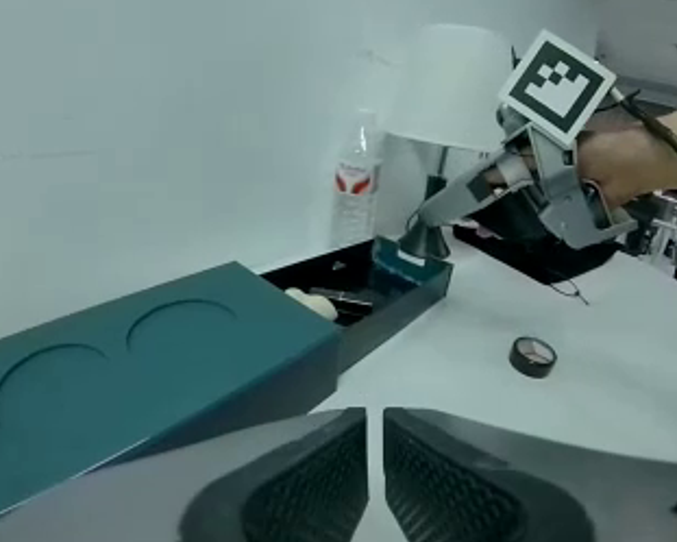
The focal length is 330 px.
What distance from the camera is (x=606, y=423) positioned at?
23.6 cm

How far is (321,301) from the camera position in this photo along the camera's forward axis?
13.14 inches

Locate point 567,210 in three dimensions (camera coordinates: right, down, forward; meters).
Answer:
(0.180, -0.047, 0.220)

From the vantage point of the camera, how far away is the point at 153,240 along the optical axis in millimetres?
357

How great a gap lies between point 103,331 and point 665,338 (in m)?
0.661

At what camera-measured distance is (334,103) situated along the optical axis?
0.445 meters

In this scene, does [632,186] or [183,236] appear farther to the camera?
[183,236]

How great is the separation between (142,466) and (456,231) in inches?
26.06

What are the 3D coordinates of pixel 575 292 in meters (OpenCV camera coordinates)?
(0.390, 0.040, 0.462)

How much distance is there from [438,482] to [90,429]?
0.176 m

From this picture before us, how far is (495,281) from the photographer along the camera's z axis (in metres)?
0.485

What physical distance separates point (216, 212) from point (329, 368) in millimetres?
253

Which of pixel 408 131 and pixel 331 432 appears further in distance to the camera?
pixel 408 131

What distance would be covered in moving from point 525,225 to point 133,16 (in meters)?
0.428

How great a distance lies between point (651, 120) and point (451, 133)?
0.256 meters

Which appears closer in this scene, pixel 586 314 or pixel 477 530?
pixel 477 530

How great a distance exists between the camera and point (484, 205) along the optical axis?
24.5cm

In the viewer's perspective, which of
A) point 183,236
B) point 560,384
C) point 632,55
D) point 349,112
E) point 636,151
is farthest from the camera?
point 632,55

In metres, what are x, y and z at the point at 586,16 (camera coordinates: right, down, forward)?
(1.216, -1.281, 1.099)

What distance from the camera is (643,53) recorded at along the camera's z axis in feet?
8.258

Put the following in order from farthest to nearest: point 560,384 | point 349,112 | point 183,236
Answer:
point 349,112 → point 183,236 → point 560,384

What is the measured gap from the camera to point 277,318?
253mm

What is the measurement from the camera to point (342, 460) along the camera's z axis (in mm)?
94
